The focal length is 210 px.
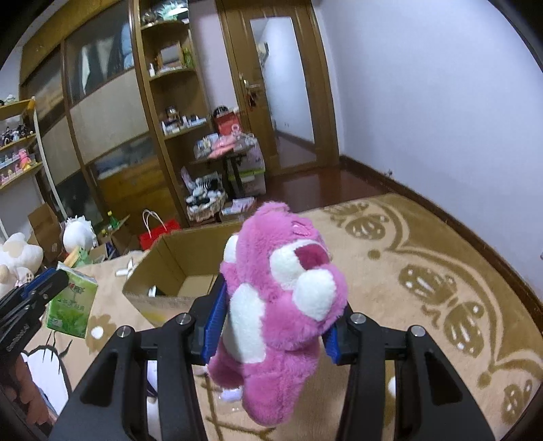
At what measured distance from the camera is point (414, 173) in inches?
44.75

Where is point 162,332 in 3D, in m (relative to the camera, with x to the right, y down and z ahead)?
(-0.043, 0.042, 0.067)

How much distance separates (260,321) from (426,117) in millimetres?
1362

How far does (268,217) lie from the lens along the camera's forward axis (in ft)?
0.325

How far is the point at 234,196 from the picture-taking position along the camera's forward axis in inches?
64.67

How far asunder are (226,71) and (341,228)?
1.803 m

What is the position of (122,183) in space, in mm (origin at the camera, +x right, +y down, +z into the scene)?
(-1135, -321, 1290)

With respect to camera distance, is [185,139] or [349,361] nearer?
[349,361]

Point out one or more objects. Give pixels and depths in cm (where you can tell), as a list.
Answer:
- pack (71, 300)
- pink plush bear (282, 305): 8.0 cm

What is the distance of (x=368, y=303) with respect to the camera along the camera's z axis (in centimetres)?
26.6

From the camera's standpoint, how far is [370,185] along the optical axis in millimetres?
1624

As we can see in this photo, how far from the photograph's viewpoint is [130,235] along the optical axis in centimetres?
120.5

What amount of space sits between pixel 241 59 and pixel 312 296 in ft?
6.750

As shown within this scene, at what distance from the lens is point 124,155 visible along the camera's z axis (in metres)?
1.219

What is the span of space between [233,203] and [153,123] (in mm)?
789

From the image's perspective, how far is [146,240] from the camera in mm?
919

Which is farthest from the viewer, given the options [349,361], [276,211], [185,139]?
[185,139]

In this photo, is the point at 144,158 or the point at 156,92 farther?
the point at 144,158
